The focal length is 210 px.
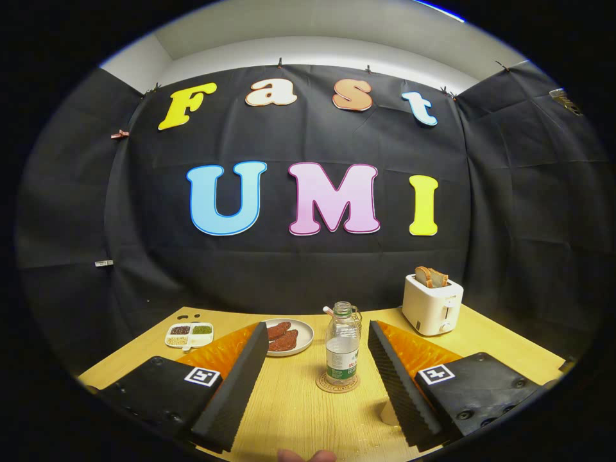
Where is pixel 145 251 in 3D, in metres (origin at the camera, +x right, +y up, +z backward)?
(-0.700, -0.088, -0.702)

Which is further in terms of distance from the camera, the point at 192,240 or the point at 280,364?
the point at 192,240

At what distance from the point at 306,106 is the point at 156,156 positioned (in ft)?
2.29

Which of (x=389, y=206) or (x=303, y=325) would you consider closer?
(x=303, y=325)

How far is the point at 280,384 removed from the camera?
0.31m

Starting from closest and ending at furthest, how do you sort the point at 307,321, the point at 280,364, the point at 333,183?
1. the point at 280,364
2. the point at 307,321
3. the point at 333,183

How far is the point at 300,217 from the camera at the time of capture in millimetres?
750

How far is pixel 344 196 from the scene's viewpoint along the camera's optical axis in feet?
2.52

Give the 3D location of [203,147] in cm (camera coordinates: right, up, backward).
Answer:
(-42.8, 38.9, -71.2)

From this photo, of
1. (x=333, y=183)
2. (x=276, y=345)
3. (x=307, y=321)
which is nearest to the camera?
(x=276, y=345)

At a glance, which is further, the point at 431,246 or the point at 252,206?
the point at 431,246

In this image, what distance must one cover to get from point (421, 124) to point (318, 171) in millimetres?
648

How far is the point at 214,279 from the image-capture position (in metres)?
0.72

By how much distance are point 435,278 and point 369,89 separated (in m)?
1.03

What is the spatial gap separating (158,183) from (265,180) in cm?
47.0

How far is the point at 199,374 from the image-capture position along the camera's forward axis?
62 millimetres

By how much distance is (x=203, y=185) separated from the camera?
0.71 metres

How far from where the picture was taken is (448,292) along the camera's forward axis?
1.451 feet

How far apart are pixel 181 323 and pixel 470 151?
65.40 inches

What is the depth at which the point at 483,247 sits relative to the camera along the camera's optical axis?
806mm

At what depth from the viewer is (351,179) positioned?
0.77m

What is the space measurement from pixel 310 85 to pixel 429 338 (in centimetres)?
122.5

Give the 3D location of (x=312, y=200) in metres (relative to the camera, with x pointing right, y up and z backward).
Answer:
(0.014, 0.127, -0.754)
